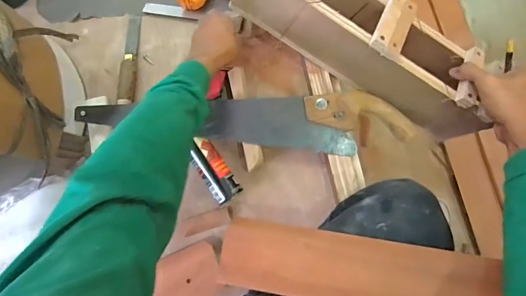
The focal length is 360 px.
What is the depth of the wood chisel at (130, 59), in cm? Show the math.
Endpoints: (134, 16), (125, 102)
Real size ≈ 16.6 cm
Size in the image = sqrt((134 - 125)^2 + (102 - 16)^2) = 86 px
Distance = focal length * real size / size in the image = 360 * 16.6 / 86 = 69.5 cm
